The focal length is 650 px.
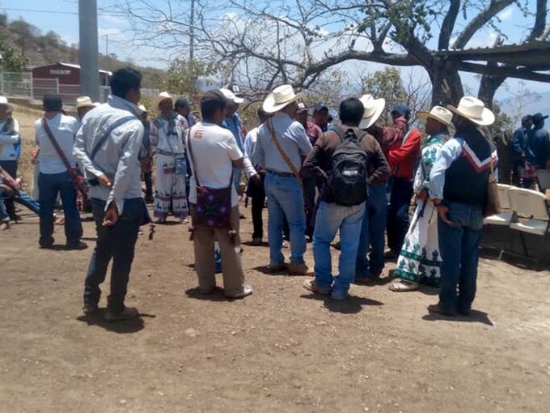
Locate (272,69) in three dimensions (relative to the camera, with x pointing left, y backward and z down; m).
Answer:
(0.04, -11.73, -2.48)

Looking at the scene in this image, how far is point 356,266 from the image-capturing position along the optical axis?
663 centimetres

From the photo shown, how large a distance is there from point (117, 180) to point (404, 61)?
7355 millimetres

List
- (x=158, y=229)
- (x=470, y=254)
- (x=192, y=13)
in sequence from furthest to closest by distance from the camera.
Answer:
(x=192, y=13), (x=158, y=229), (x=470, y=254)

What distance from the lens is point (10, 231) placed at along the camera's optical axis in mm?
8704

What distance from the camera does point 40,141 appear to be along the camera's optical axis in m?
7.41

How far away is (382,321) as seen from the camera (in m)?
5.40

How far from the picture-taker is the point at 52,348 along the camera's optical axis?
178 inches

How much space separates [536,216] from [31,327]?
5995mm

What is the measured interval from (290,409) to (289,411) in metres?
0.03

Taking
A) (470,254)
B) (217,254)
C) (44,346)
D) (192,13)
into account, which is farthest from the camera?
(192,13)

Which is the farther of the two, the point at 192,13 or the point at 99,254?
the point at 192,13

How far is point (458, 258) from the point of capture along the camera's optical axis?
5467 mm

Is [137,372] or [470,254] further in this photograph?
[470,254]

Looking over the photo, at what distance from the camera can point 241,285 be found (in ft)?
19.0

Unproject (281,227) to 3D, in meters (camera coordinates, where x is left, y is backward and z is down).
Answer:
(-0.07, -6.71, 0.21)

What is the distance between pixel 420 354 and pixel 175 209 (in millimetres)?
5417

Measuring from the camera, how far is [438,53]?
9891 mm

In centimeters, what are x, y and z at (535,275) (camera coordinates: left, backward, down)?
(-308, -769, 82)

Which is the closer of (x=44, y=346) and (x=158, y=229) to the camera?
(x=44, y=346)

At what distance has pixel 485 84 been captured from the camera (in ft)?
37.5

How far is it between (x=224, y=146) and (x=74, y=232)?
3.04 m

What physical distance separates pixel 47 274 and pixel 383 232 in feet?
11.3
